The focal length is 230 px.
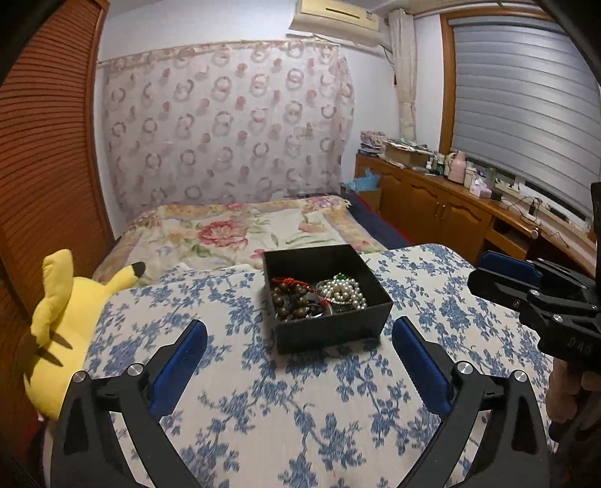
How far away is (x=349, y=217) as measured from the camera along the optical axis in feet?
4.222

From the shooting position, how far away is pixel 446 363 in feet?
0.226

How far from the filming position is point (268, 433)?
0.529 ft

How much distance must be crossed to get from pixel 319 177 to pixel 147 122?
1.702m

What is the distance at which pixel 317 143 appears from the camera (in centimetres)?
197.9

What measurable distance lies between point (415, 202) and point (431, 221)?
210 mm

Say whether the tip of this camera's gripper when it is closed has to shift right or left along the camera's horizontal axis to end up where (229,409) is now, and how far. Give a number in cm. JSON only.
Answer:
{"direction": "left", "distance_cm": 6.8}

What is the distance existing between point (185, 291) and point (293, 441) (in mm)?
256

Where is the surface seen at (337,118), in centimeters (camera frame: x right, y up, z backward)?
(34.8, 129.7, -188.3)

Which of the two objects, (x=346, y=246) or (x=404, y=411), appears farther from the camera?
(x=346, y=246)

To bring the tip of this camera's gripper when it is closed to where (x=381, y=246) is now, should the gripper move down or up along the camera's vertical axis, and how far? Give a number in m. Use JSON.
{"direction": "up", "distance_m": 0.079}

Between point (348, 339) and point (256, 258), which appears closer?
point (348, 339)

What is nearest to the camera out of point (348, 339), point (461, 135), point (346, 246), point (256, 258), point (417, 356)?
point (417, 356)

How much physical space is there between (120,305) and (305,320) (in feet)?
0.960

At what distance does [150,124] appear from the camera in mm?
1413

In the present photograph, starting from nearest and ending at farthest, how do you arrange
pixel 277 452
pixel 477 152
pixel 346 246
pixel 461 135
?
pixel 277 452, pixel 346 246, pixel 477 152, pixel 461 135

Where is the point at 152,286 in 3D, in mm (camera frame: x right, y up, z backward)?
(-240, -50, -319)

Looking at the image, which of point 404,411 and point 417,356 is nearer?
point 417,356

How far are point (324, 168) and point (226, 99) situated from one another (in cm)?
113.5

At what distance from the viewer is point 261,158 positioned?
1930mm

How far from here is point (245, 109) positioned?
1.644m

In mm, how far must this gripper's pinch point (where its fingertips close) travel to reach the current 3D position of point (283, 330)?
92

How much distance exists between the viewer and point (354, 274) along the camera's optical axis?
1.053ft

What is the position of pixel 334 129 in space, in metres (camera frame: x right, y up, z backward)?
(0.328, 1.192, -1.939)

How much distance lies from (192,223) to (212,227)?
0.146m

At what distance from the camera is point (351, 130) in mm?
2001

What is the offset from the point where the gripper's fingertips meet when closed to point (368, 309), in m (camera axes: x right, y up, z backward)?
(0.070, -0.020, -0.095)
